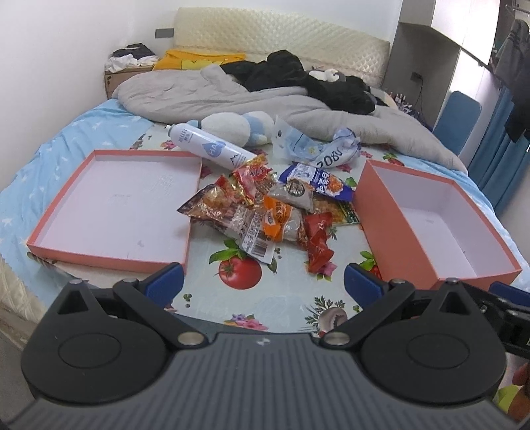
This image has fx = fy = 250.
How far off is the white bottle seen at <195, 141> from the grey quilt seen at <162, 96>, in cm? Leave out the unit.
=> 53.8
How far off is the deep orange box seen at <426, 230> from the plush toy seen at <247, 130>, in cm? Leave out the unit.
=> 52.9
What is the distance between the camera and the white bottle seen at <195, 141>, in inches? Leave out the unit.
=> 21.1
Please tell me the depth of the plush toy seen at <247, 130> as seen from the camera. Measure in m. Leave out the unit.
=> 0.617
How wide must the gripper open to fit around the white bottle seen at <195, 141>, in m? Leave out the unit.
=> 0.056
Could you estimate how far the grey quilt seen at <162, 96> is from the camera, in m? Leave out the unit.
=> 0.889
